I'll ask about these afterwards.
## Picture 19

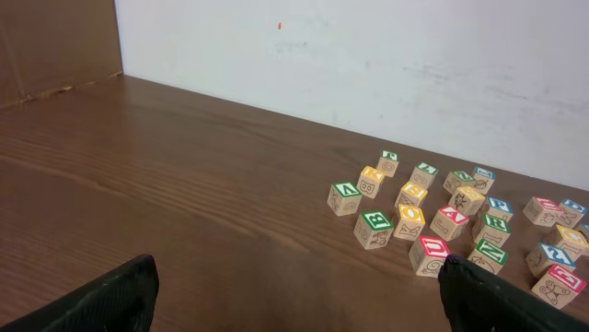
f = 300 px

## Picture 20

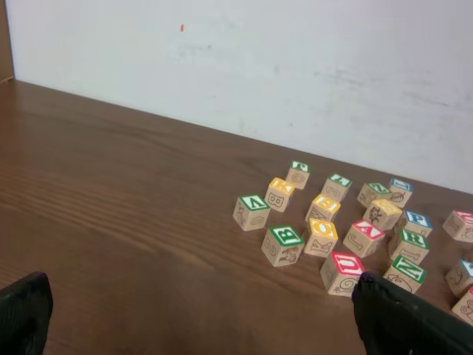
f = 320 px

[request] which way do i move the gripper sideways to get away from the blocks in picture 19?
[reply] left
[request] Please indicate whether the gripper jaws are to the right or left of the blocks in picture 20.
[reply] left
